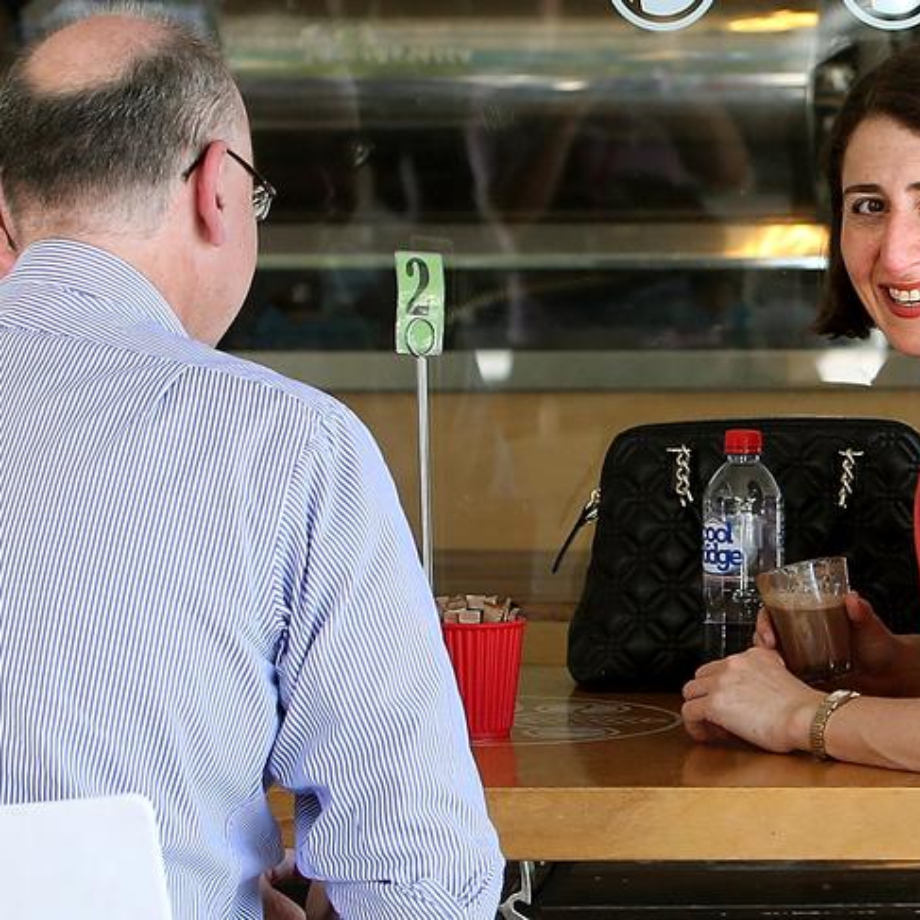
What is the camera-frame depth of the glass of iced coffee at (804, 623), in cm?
289.6
